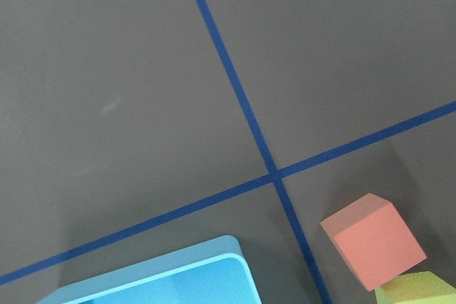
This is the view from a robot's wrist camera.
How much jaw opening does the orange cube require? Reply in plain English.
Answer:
For the orange cube, the width is 2.5 inches.
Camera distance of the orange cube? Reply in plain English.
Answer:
The estimated depth of the orange cube from the camera is 14.0 inches.
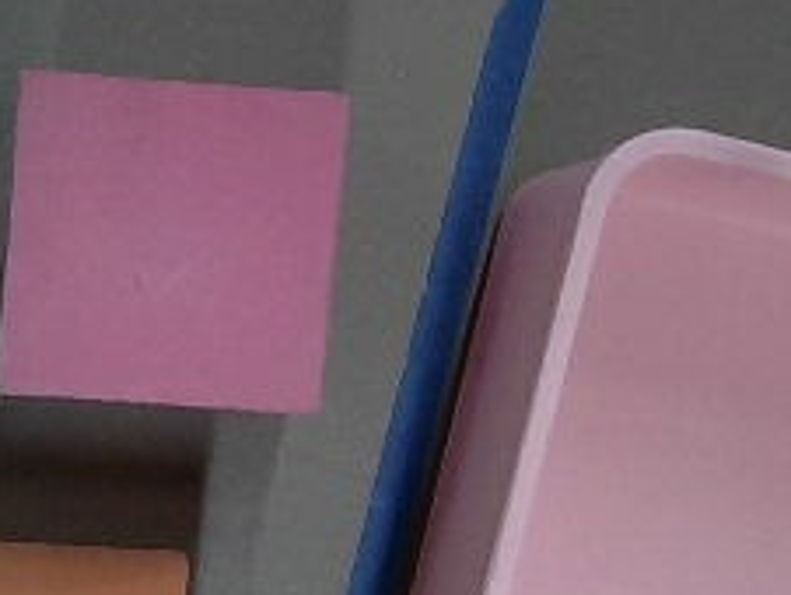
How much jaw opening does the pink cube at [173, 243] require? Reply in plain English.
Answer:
For the pink cube at [173, 243], the width is 2.3 inches.
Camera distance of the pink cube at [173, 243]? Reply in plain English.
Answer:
The estimated depth of the pink cube at [173, 243] from the camera is 11.6 inches.
